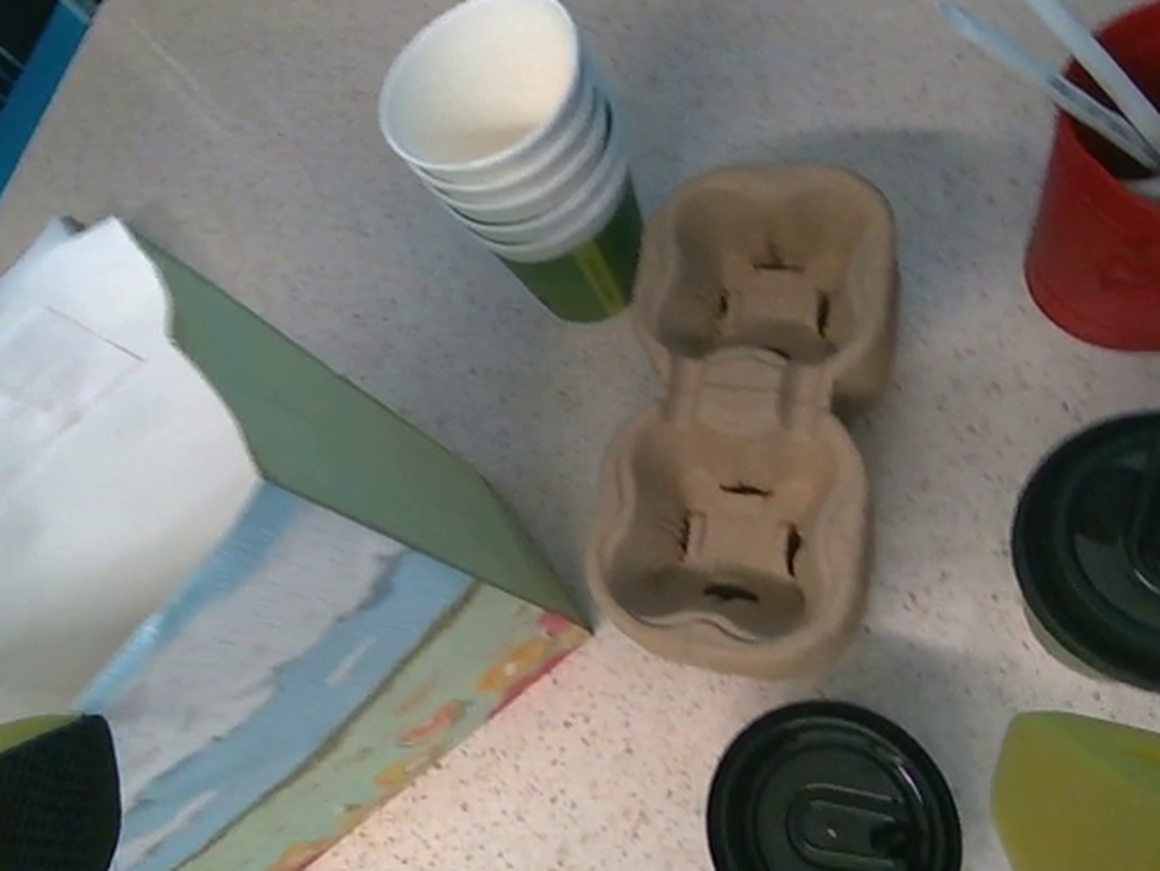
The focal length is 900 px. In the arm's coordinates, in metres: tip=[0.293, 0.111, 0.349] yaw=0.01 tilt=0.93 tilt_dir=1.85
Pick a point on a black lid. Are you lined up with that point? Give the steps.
Black lid: at (834, 823)
Spot straight below the gripper: (805, 809)
Error right in the image ≈ 0.010 m
Error up in the image ≈ -0.006 m
Image right, in the arm's axes = (cos(yaw), sin(yaw)) = (cos(0.01), sin(0.01)) = (1.000, 0.010)
Image up, in the arm's axes = (-sin(yaw), cos(yaw)) = (-0.010, 1.000)
Move = error right × image right + error up × image up = 0.010 × (1.000, 0.010) + (-0.006) × (-0.010, 1.000) = (0.010, -0.006) m
Goal = tip + move = (0.293, 0.111) + (0.010, -0.006) = (0.303, 0.105) m
Length of the move = √(0.010² + (-0.006)²) = 0.012 m
Lined up (within 0.02 m)? 0.012 < 0.02, so yes
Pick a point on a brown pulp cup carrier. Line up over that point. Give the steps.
Brown pulp cup carrier: at (727, 555)
Spot straight below the gripper: (805, 809)
Error right in the image ≈ -0.019 m
Error up in the image ≈ 0.099 m
Image right, in the arm's axes = (cos(yaw), sin(yaw)) = (cos(0.01), sin(0.01)) = (1.000, 0.010)
Image up, in the arm's axes = (-sin(yaw), cos(yaw)) = (-0.010, 1.000)
Move = error right × image right + error up × image up = -0.019 × (1.000, 0.010) + 0.099 × (-0.010, 1.000) = (-0.020, 0.099) m
Goal = tip + move = (0.293, 0.111) + (-0.020, 0.099) = (0.273, 0.210) m
Length of the move = √((-0.020)² + 0.099²) = 0.101 m
Lined up before moving (within 0.02 m)? 0.101 ≥ 0.02, so no
